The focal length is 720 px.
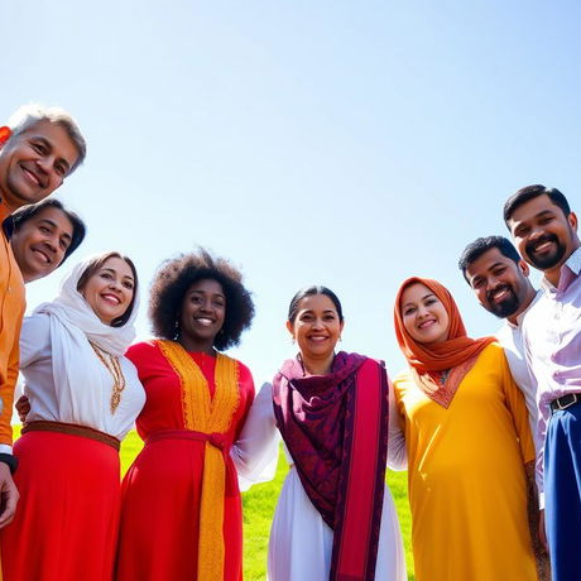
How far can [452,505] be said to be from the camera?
3464 millimetres

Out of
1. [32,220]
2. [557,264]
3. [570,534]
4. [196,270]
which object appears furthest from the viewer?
[196,270]

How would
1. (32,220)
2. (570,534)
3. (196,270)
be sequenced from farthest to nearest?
1. (196,270)
2. (32,220)
3. (570,534)

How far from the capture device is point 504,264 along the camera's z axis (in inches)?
167

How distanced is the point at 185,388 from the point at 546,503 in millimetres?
2056

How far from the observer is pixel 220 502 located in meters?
3.88

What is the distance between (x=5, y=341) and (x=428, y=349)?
2.29 m

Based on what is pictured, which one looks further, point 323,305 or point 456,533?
point 323,305

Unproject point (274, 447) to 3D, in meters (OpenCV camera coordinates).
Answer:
(-0.10, 0.97, 4.43)

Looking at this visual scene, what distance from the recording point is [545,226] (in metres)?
3.57

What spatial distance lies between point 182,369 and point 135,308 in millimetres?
492

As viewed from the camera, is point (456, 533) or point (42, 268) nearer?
point (456, 533)

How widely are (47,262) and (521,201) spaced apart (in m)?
2.57

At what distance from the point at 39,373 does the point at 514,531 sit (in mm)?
2527

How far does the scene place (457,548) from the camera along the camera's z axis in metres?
3.38

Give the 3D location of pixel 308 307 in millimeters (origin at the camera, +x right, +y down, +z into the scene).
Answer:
(112, 105, 4383)

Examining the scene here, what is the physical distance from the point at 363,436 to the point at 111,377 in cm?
141

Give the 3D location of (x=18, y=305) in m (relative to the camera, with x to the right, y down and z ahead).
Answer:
(-1.04, 0.06, 2.85)

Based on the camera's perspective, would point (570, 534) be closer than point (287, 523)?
Yes

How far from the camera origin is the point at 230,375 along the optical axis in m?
4.41

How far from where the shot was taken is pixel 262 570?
6721mm

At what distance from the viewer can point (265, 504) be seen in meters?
9.01

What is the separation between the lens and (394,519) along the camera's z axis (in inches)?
156
